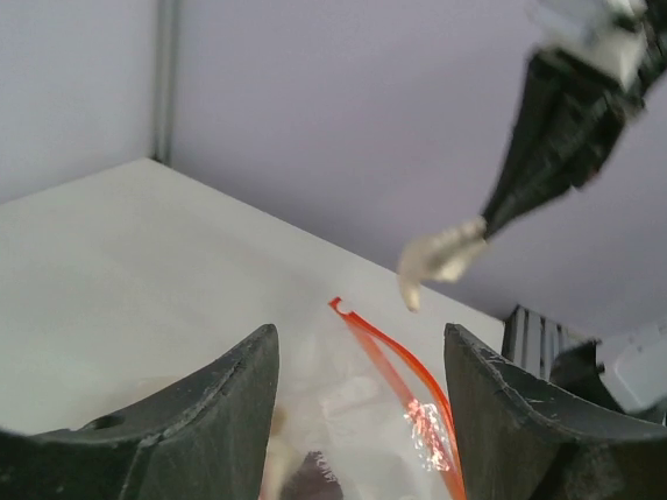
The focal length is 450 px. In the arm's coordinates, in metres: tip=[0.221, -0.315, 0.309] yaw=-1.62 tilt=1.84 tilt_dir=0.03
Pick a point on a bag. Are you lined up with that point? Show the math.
Bag: at (362, 478)
Where the gripper would land, going straight down: below the picture
Error right in the picture: about 0.050 m
Error up in the picture: about 0.067 m
Picture right, in the arm's axes = (cos(yaw), sin(yaw)) = (cos(-1.62), sin(-1.62)) = (-0.049, -0.999)
Picture up, in the arm's axes = (-sin(yaw), cos(yaw)) = (0.999, -0.049)
Move = error right * picture right + error up * picture up = 0.050 * (-0.049, -0.999) + 0.067 * (0.999, -0.049) = (0.064, -0.053) m
Goal = tip + move = (0.221, -0.315) + (0.064, -0.053) = (0.285, -0.368) m
Distance to move = sqrt(0.064^2 + (-0.053)^2) = 0.083 m
Lined up (within 0.02 m)? 0.083 >= 0.02, so no
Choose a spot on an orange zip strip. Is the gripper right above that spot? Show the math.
Orange zip strip: at (357, 325)
Where the gripper would land, going straight down: below the picture
Error right in the picture: about 0.041 m
Error up in the picture: about 0.215 m
Picture right, in the arm's axes = (cos(yaw), sin(yaw)) = (cos(-1.62), sin(-1.62)) = (-0.049, -0.999)
Picture up, in the arm's axes = (-sin(yaw), cos(yaw)) = (0.999, -0.049)
Move = error right * picture right + error up * picture up = 0.041 * (-0.049, -0.999) + 0.215 * (0.999, -0.049) = (0.213, -0.051) m
Goal = tip + move = (0.221, -0.315) + (0.213, -0.051) = (0.434, -0.366) m
Distance to move = sqrt(0.213^2 + (-0.051)^2) = 0.219 m
Lined up (within 0.02 m)? 0.219 >= 0.02, so no
